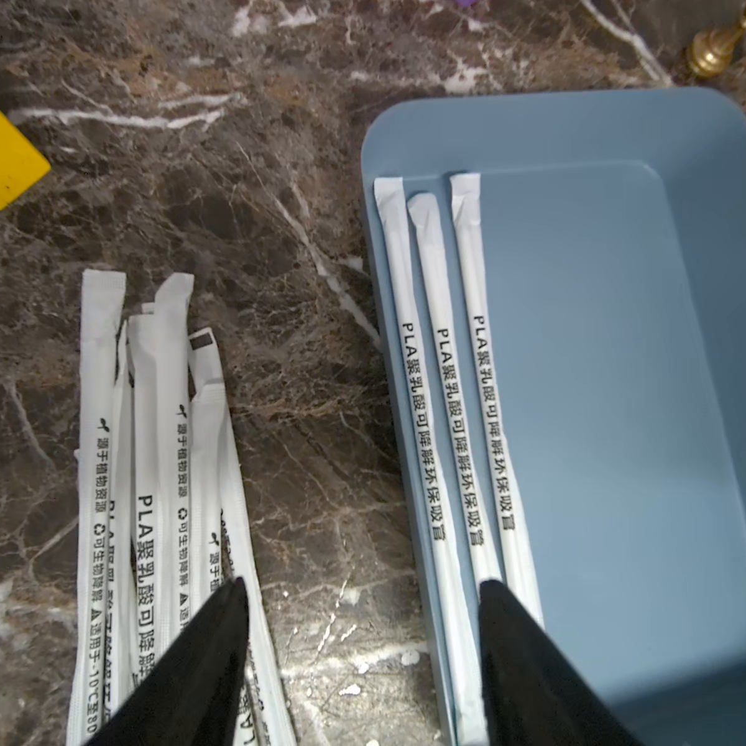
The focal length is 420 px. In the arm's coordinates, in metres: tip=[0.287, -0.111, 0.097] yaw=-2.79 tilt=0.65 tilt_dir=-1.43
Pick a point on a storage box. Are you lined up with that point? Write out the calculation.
Storage box: pixel (670, 388)
Going straight down, the gripper lands at: (322, 521)
Gap right in the image ~ 0.175 m
Gap up in the image ~ 0.055 m
Image right, in the arm's axes = (cos(yaw), sin(yaw)) = (cos(-2.79), sin(-2.79)) = (-0.939, -0.344)
Image up, in the arm's axes = (-sin(yaw), cos(yaw)) = (0.344, -0.939)
Move = gap right * image right + gap up * image up = 0.175 * (-0.939, -0.344) + 0.055 * (0.344, -0.939) = (-0.145, -0.112) m
New position = tip + move = (0.287, -0.111) + (-0.145, -0.112) = (0.142, -0.223) m
Distance to move = sqrt((-0.145)**2 + (-0.112)**2) = 0.183 m
Lined up (within 0.02 m)? 0.183 >= 0.02, so no
